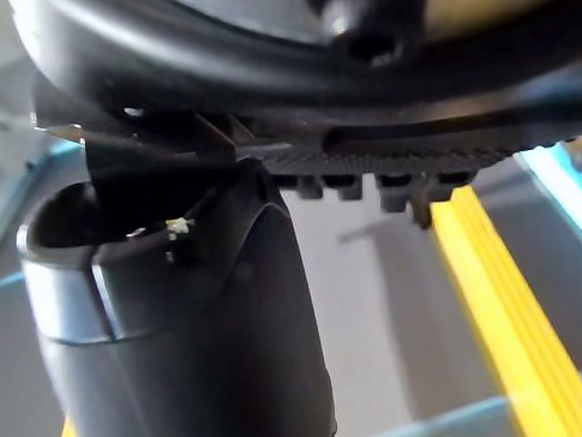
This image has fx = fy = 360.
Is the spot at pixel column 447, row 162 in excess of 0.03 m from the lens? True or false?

true

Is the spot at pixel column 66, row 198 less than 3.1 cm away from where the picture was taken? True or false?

false

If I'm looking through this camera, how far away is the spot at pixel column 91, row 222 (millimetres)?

70 mm

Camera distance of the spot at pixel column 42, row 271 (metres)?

0.056 m

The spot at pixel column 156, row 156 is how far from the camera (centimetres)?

6.8 cm

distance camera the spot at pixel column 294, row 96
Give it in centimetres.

5.4 cm

